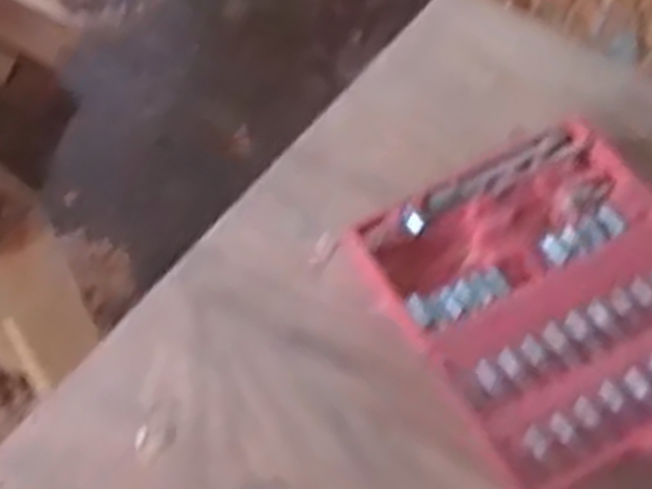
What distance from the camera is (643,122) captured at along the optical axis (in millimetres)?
998

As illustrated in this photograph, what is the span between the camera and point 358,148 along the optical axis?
0.96 metres

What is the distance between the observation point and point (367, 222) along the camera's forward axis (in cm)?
91.5

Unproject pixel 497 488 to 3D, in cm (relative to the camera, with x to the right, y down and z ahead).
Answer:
(11.9, 16.8, 80.0)

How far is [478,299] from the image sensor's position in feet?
2.88

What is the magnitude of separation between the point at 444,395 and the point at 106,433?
25.2cm

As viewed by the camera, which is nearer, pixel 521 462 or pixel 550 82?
pixel 521 462

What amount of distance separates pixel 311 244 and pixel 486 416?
0.20 meters

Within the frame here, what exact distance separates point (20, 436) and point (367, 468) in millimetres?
261

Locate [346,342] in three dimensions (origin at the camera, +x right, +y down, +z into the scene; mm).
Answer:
(16, 73, 864)

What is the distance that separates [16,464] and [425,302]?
32.7cm

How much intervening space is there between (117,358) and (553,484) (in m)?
0.34

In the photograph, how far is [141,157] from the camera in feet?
6.32

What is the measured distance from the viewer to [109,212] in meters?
1.86

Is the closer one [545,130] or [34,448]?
[34,448]

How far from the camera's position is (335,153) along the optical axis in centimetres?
96.4

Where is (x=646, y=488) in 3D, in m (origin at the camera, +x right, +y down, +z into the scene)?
(0.218, 0.165, 0.786)

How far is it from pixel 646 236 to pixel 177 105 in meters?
1.23

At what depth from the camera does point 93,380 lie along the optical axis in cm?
86.7

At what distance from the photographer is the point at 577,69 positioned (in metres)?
1.03

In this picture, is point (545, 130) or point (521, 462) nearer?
point (521, 462)
